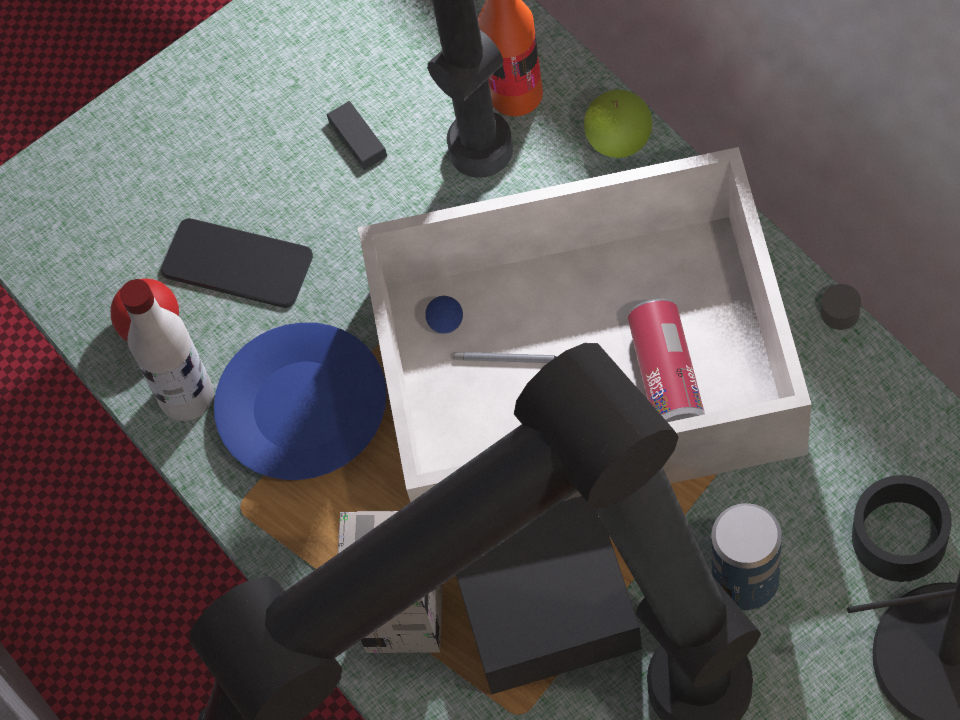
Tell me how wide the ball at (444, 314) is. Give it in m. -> My estimate is 0.04 m.
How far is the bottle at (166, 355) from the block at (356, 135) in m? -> It's about 0.39 m.
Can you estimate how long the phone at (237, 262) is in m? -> About 0.16 m.
